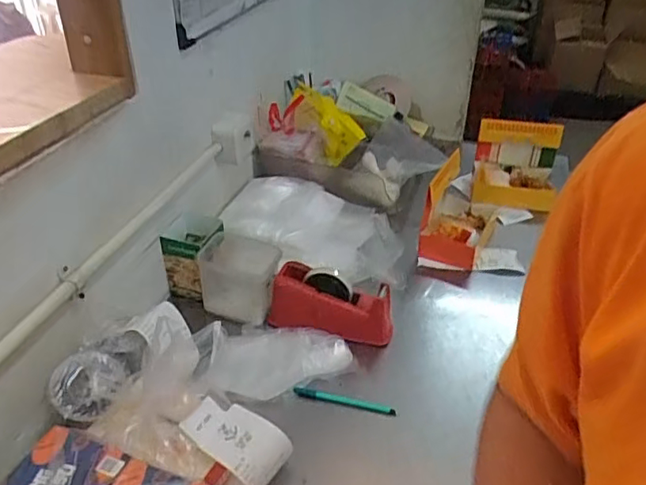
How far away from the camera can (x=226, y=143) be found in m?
1.09

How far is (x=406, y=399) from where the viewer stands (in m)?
0.84

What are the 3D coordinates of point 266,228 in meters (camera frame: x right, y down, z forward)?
(-0.107, -0.026, 1.089)

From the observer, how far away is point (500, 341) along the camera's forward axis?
915mm

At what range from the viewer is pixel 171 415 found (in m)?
0.70

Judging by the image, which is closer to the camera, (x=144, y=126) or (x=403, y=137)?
(x=144, y=126)

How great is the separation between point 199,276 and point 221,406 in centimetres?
27.4

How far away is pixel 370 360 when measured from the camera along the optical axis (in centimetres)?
91.1

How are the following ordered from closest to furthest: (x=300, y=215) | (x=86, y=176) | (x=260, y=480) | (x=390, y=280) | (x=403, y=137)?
1. (x=260, y=480)
2. (x=86, y=176)
3. (x=390, y=280)
4. (x=300, y=215)
5. (x=403, y=137)

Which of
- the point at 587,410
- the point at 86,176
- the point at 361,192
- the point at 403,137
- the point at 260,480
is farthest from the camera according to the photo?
the point at 403,137

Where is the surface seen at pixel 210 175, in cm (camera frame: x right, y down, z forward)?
(-20.6, -12.2, 105.7)

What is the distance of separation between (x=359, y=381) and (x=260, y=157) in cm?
53.5

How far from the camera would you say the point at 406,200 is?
1.25 m

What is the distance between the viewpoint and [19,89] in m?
0.78

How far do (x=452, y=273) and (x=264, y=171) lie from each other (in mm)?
438

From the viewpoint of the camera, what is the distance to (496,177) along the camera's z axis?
1259 mm

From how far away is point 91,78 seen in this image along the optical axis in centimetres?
81.6

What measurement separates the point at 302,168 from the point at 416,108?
0.39 metres

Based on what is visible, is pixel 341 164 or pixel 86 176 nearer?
pixel 86 176

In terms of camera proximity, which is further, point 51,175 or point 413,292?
point 413,292

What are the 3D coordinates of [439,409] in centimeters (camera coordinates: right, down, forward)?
(16.7, 23.9, 83.0)

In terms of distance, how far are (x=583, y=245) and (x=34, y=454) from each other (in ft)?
2.02

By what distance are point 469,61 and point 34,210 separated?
1.11m
